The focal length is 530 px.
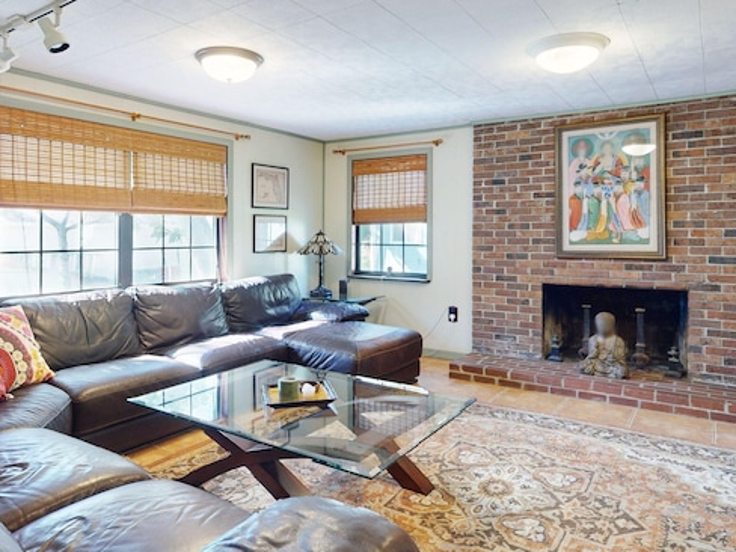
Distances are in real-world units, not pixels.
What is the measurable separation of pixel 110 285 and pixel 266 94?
6.26 ft

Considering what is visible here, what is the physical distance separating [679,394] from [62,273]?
14.8ft

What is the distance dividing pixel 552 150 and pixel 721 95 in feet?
4.03

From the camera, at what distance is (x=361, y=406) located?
8.46ft

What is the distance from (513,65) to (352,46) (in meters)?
1.05

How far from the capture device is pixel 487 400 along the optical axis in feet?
13.2

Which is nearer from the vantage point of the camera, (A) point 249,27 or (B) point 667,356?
(A) point 249,27

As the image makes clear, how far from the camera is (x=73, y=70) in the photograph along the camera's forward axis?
3.32 meters

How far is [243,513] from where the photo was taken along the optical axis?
5.22 feet

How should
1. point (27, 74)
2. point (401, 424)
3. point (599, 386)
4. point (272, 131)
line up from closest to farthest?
point (401, 424) → point (27, 74) → point (599, 386) → point (272, 131)

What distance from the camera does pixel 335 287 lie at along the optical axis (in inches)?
235

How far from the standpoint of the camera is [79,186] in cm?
370

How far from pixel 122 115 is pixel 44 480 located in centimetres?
304

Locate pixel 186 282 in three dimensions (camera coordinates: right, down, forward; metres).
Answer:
(-1.59, 0.05, 4.58)

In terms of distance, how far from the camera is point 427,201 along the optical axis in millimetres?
5245

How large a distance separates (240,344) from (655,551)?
2.65 meters

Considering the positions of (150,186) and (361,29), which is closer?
(361,29)

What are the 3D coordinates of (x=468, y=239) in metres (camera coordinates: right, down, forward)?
(0.96, -0.36, 5.06)

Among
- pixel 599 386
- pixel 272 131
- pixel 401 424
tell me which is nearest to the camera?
pixel 401 424

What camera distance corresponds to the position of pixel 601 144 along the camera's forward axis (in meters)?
4.31

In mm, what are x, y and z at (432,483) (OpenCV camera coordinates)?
(313, 1013, 2641)

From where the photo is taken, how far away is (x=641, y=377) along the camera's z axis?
4231 millimetres
